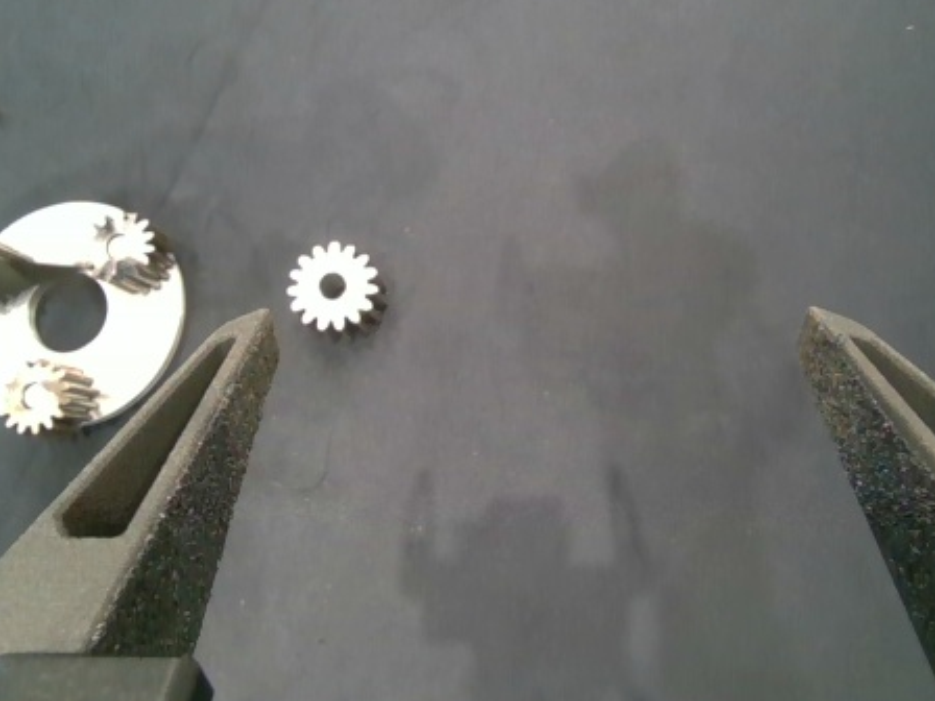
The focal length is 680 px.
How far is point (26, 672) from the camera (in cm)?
6.2
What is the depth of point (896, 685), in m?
0.350
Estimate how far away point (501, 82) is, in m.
0.419
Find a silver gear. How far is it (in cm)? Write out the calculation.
Location: (134, 259)
Edges: (96, 240), (171, 265)
Span in the image = √((171 − 96)² + (265 − 240)²) = 79 px
Physical span ≈ 4.5 cm
Depth = focal length × physical span ÷ span in the image = 680 × 4.5 ÷ 79 = 38.7 cm
